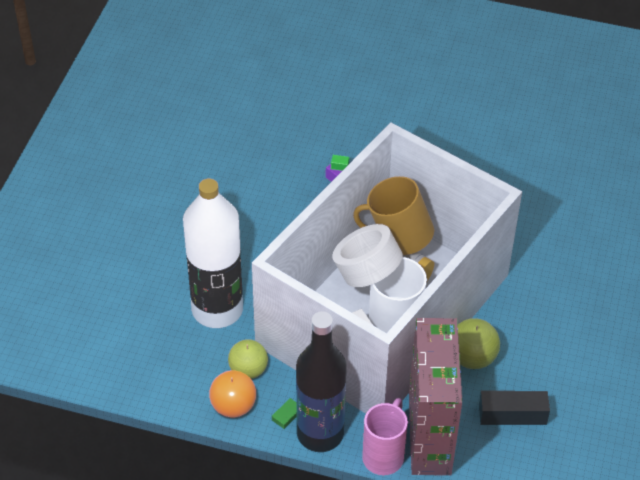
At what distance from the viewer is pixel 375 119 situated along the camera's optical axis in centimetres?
284.3

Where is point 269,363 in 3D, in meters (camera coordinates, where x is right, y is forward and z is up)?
(-0.084, 2.482, -0.205)

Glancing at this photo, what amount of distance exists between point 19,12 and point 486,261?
1.891 metres

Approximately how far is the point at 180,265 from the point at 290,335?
0.303 metres

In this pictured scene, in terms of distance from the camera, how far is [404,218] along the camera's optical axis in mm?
2480

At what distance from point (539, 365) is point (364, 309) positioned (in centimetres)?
30.9

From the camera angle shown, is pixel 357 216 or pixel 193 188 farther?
pixel 193 188

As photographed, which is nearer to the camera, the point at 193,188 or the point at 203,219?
the point at 203,219

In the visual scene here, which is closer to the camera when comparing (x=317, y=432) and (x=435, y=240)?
(x=317, y=432)

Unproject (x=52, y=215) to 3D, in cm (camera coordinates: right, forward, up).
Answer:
(-47.9, 268.4, 4.4)

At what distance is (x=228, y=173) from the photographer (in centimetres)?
275.2

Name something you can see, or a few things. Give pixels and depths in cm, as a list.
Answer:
- bottle (320, 389): 223.7 cm
- mug (400, 213): 247.0 cm

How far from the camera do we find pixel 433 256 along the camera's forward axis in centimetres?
262.7

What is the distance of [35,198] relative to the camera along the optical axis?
2.709m

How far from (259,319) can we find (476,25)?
2.961 feet

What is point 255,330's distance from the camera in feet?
8.111

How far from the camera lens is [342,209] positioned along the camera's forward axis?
2.502 m

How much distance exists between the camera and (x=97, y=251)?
2.632 m
